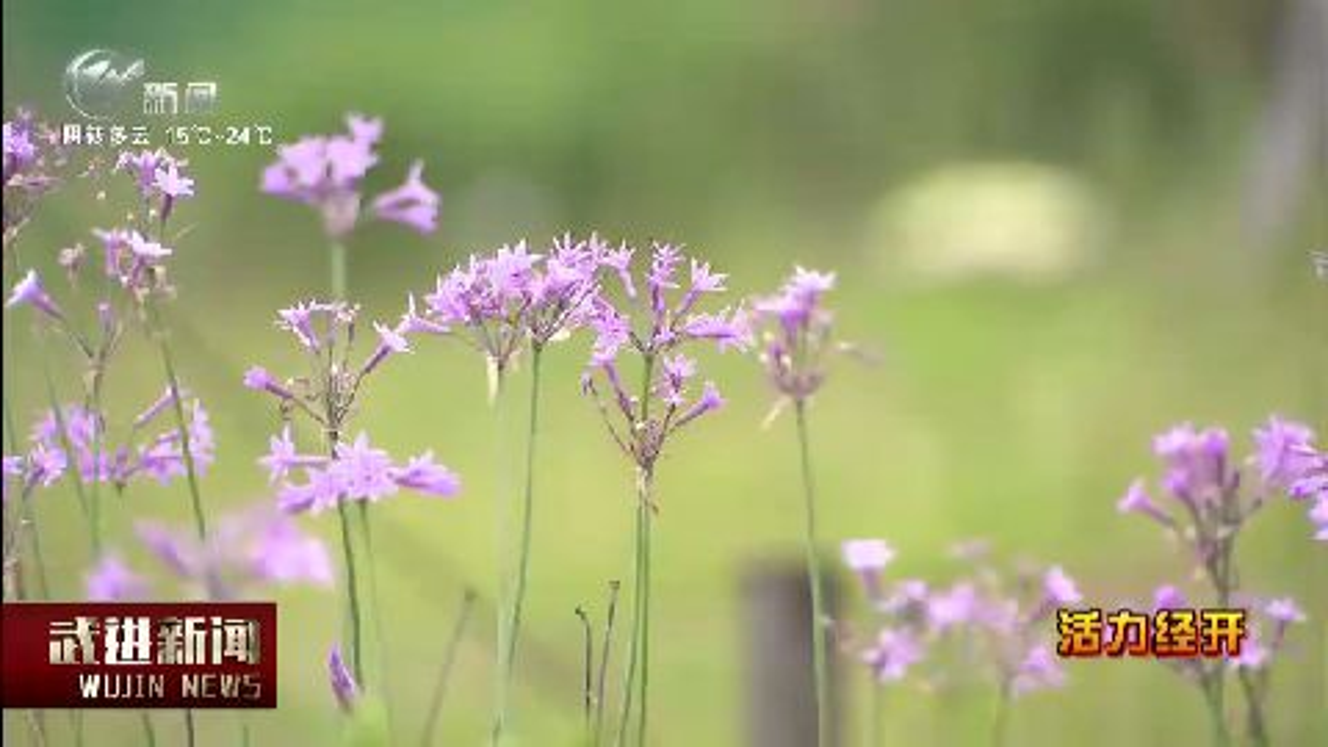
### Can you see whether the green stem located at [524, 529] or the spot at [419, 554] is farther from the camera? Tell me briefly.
The more distant is the spot at [419, 554].

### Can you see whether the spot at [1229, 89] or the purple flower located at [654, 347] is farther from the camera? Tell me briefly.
The more distant is the spot at [1229, 89].

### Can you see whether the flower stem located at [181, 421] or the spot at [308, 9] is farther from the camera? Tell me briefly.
The more distant is the spot at [308, 9].

